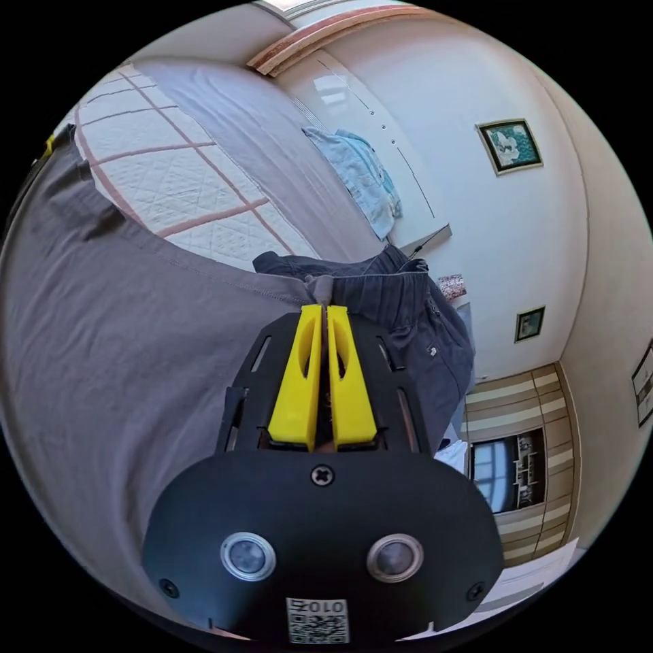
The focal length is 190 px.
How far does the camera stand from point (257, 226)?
1.080ft

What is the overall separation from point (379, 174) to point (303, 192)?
82.8 centimetres

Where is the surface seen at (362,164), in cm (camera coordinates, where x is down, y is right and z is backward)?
(-98.1, 20.0, -84.2)

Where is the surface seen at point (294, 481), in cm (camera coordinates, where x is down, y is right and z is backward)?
(4.2, -0.9, -4.4)

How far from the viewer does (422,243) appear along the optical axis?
1.42m

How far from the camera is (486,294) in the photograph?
156.9cm

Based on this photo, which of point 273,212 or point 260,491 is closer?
point 260,491

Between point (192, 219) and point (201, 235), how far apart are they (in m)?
0.03

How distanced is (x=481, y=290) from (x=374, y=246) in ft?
4.80

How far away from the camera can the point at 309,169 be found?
0.58 metres

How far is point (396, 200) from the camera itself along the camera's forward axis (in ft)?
3.75

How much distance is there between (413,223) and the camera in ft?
4.31

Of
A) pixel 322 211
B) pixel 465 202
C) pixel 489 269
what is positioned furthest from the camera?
pixel 489 269

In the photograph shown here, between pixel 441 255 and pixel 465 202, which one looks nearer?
pixel 465 202

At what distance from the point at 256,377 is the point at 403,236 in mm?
1697

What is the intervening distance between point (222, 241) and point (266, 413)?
30.3 cm

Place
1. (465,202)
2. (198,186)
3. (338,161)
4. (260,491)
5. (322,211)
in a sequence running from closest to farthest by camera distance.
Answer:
1. (260,491)
2. (198,186)
3. (322,211)
4. (338,161)
5. (465,202)

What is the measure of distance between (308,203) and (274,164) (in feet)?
0.54

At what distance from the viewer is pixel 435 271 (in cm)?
157.2

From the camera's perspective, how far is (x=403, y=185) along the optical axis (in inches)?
43.67

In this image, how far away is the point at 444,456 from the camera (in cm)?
34.3

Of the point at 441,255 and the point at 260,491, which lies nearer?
the point at 260,491

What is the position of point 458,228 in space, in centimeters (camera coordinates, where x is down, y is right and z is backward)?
(-88.7, 111.0, -125.7)
